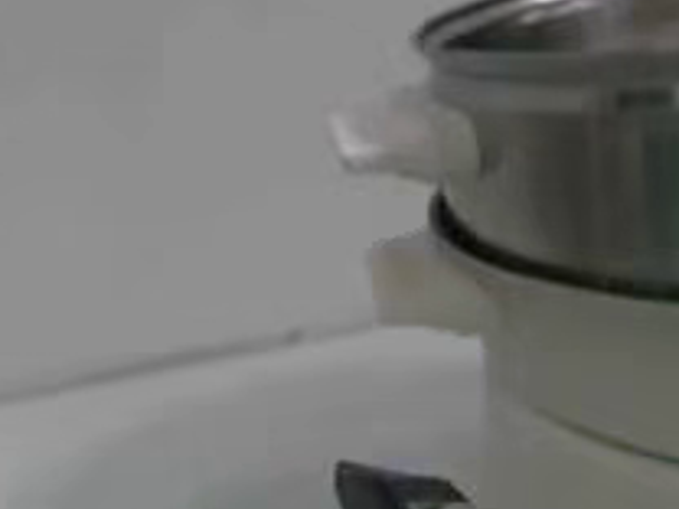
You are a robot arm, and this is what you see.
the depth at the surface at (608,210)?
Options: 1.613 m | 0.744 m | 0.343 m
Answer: 0.343 m
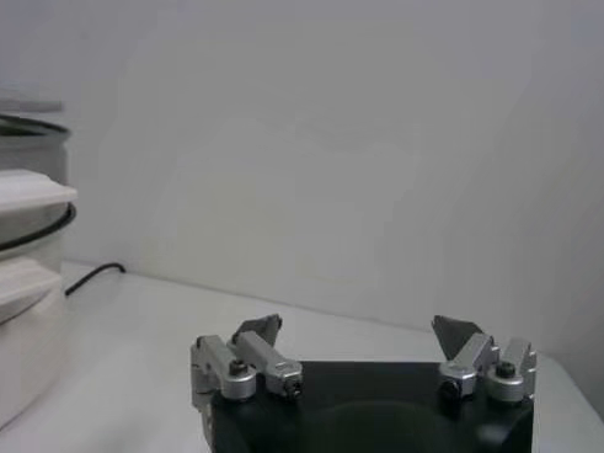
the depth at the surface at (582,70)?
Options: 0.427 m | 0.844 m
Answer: 0.427 m
